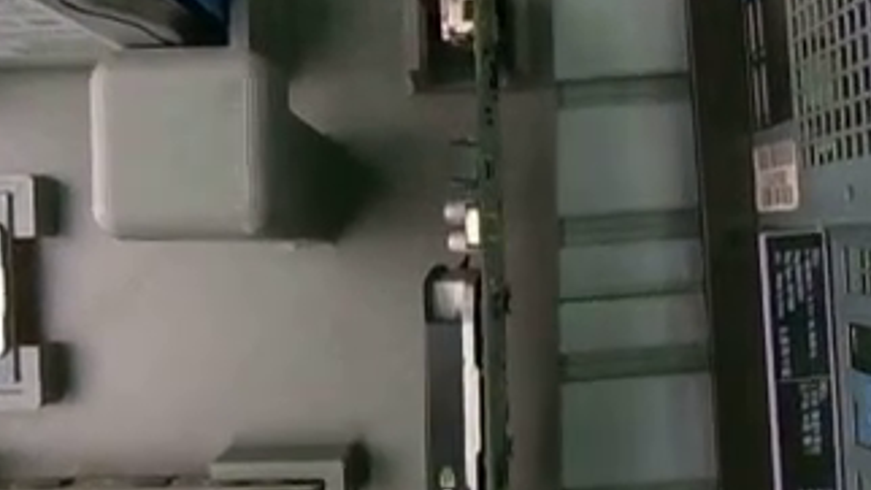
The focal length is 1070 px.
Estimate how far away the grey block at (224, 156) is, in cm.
16.4
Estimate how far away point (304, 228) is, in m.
0.246
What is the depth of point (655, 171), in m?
0.310
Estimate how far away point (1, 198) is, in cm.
29.0
